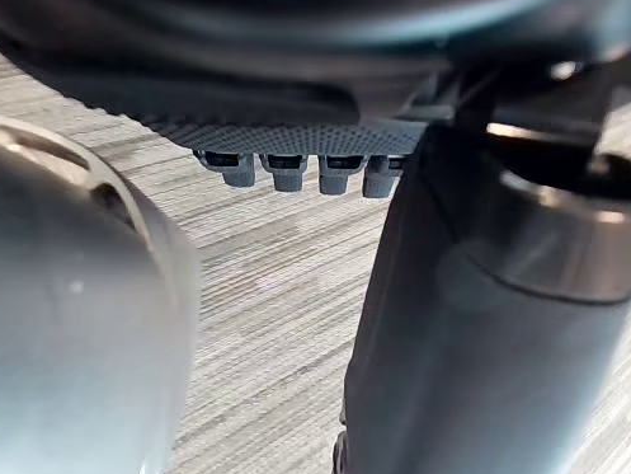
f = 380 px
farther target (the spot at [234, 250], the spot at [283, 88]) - The spot at [234, 250].
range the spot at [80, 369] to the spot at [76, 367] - 0.4 centimetres.
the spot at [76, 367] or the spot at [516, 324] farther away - The spot at [76, 367].
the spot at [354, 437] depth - 6.7 centimetres.
